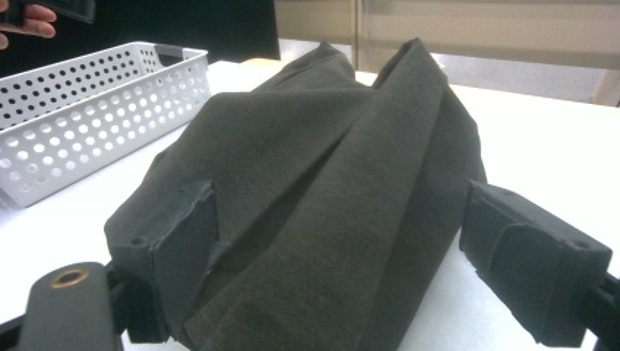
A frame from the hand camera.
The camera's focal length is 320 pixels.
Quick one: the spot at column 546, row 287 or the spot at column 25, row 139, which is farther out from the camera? The spot at column 25, row 139
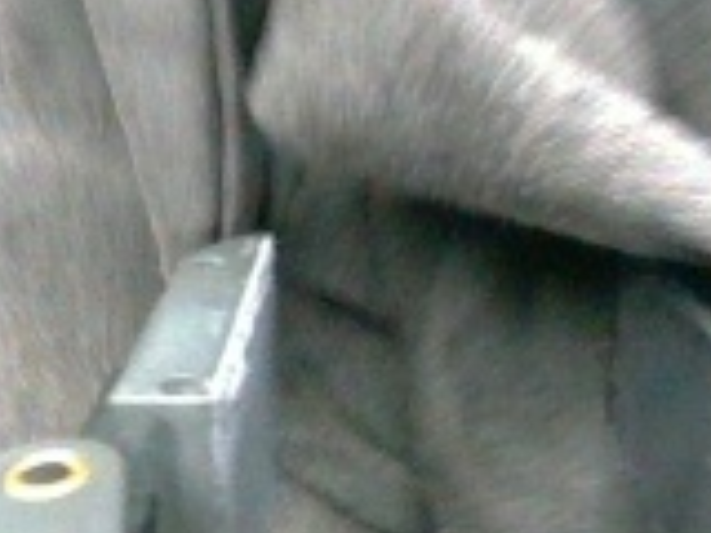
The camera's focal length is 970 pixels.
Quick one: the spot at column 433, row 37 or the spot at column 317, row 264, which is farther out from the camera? The spot at column 317, row 264
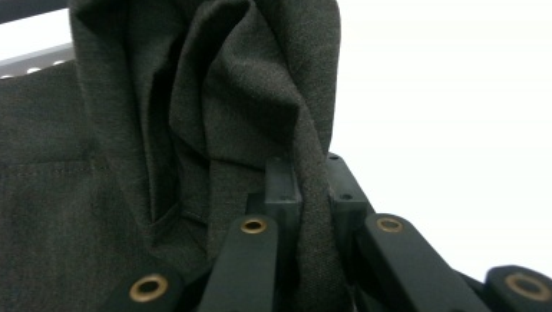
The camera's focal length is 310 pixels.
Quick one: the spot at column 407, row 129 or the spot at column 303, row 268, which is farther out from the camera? The spot at column 407, row 129
